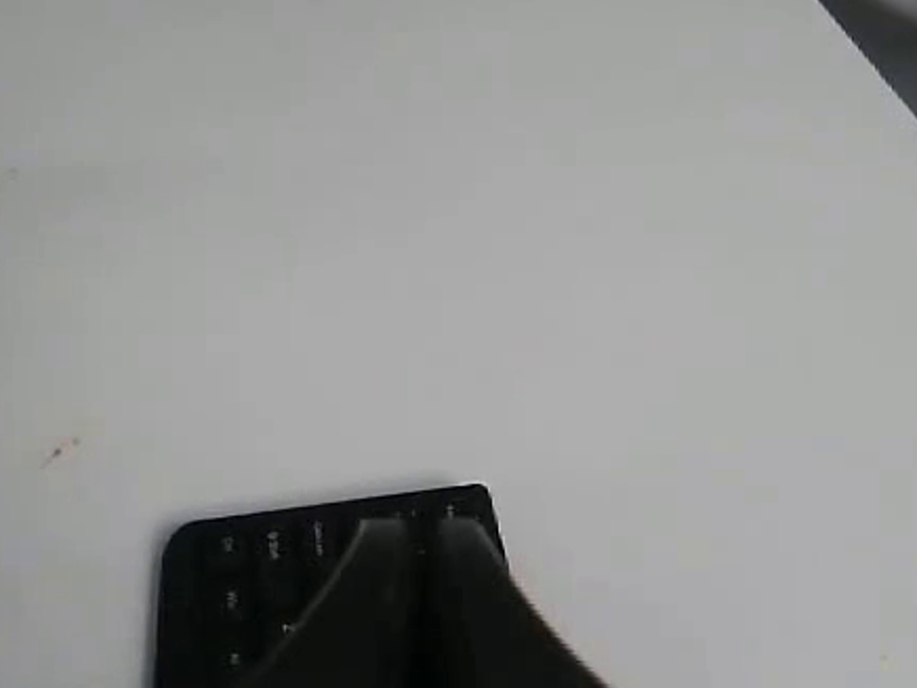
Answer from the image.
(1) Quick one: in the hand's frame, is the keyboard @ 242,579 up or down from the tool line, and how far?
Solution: down by 16.0 cm
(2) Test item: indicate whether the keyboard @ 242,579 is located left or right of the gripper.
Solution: left
